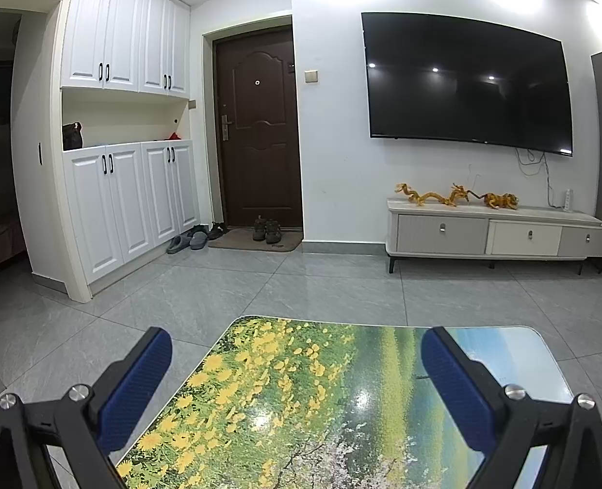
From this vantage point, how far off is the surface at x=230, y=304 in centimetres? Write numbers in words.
one hundred fifty-three centimetres
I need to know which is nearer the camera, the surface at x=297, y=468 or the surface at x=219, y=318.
the surface at x=297, y=468
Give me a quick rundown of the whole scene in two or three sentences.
A gripper with two blue-padded fingers is held over a table with a colorful printed top in a tiled room. Behind it are white cabinets on the left, a dark brown door with shoes near it, and a wall-mounted TV on the right. Below the TV is a low stand with golden dragon-like ornaments on top.
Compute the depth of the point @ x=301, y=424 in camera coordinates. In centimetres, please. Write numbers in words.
thirty-two centimetres
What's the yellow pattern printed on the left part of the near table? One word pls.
Flowers
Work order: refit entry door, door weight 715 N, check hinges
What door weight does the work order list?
715 N
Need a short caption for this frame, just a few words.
Gripper over a table in a home entryway
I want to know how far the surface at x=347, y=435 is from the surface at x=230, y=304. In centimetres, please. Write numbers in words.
one hundred thirty-one centimetres
